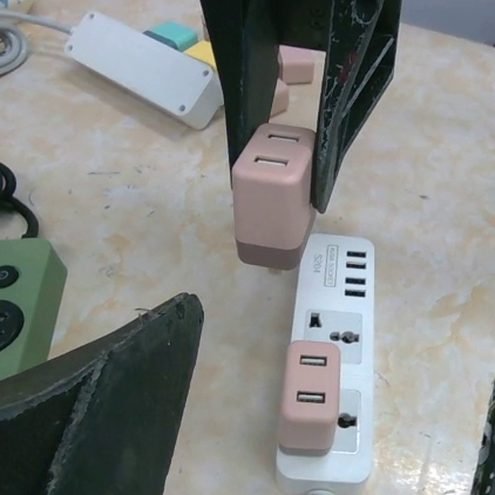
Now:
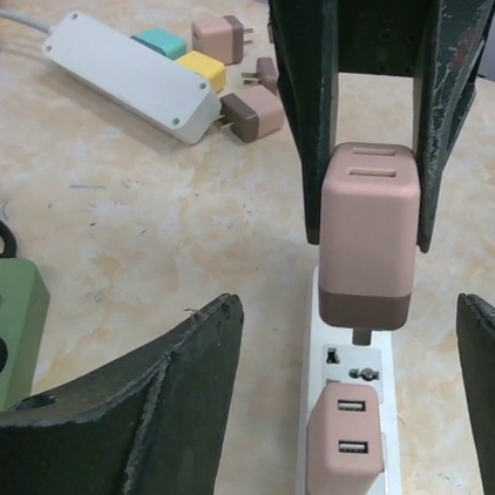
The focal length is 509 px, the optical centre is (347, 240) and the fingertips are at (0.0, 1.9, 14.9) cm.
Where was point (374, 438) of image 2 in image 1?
[332, 390]
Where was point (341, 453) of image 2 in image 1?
[299, 403]
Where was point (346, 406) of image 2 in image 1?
[308, 361]
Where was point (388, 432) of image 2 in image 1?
[363, 389]
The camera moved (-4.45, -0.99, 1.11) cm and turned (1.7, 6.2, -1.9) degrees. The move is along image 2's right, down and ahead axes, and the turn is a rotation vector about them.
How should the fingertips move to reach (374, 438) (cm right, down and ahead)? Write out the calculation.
Match in image 1: (332, 390)
Lens distortion: small
With the camera's turn undone = (332, 390) rotated by (-1.7, -6.2, 1.9) degrees = (271, 407)
Shift in x = 271 - 374 = -103 px
Pixels from centre = 271 - 347 = -76 px
Depth = (focal length · move right - pixels from centre · move ahead) / shift = (509 · (-4.45) - (-76) · 1.11) / (-103) = (-2265.05 - (-84.36)) / (-103) = -2180.69 / (-103) = 21.2 cm
Right of the camera = (x - centre x) · depth / focal length = (374 - 347) · 21.2 / 509 = 1.1 cm
Down from the camera = (y - centre y) · depth / focal length = (438 - 240) · 21.2 / 509 = 8.2 cm
Offset = (right, down, depth) - fingertips = (1.1, 8.2, 21.2) - (0.0, 1.9, 14.9) = (1.1, 6.3, 6.3) cm
Between the fingers? no
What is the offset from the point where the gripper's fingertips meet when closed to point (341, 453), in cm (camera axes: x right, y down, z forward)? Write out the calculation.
Match in image 1: (299, 403)
Lens distortion: small
With the camera's turn undone = (299, 403) rotated by (-1.7, -6.2, 1.9) degrees = (236, 420)
Shift in x = 236 - 341 = -105 px
Pixels from centre = 236 - 347 = -111 px
Depth = (focal length · move right - pixels from centre · move ahead) / shift = (509 · (-4.45) - (-111) · 1.11) / (-105) = (-2265.05 - (-123.21)) / (-105) = -2141.84 / (-105) = 20.4 cm
Right of the camera = (x - centre x) · depth / focal length = (341 - 347) · 20.4 / 509 = -0.2 cm
Down from the camera = (y - centre y) · depth / focal length = (453 - 240) · 20.4 / 509 = 8.5 cm
Offset = (right, down, depth) - fingertips = (-0.2, 8.5, 20.4) - (0.0, 1.9, 14.9) = (-0.2, 6.6, 5.5) cm
Between the fingers? no
